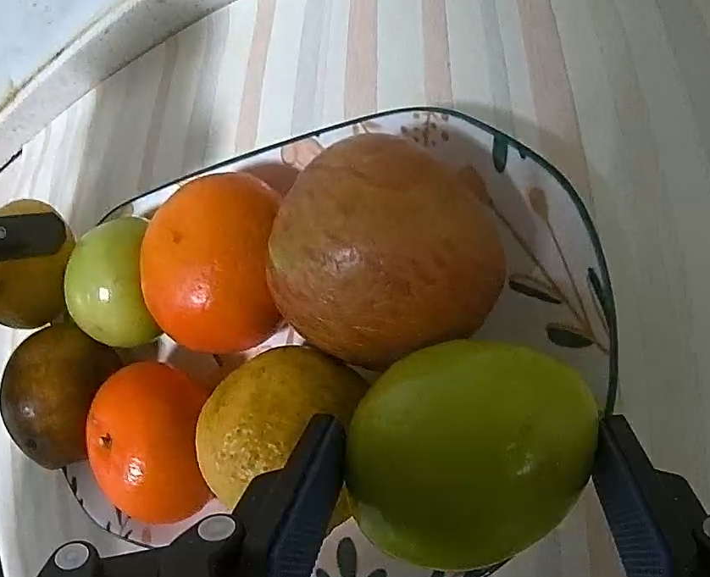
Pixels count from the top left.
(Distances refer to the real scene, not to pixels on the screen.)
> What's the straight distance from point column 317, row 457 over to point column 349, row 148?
~7.8 centimetres
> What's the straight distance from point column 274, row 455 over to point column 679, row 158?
~16.0 centimetres
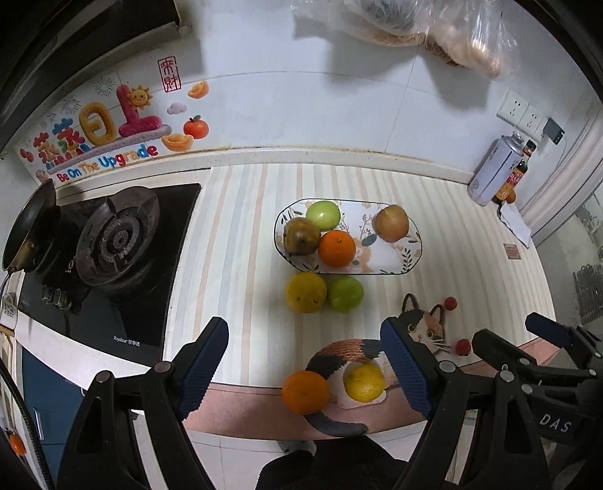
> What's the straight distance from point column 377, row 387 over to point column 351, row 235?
~27.4 centimetres
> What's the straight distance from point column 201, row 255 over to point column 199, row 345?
~35.3 centimetres
